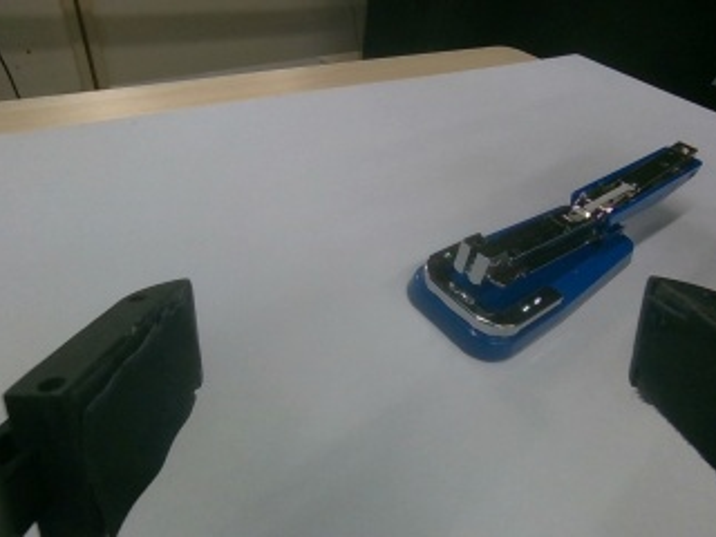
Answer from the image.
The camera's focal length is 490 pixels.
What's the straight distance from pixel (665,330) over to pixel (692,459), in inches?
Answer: 5.7
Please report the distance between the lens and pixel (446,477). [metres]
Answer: 0.165
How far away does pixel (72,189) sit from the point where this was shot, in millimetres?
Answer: 263
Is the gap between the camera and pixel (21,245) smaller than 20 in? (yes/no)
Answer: yes
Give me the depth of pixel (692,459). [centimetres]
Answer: 18.0
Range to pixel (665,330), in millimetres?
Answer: 76
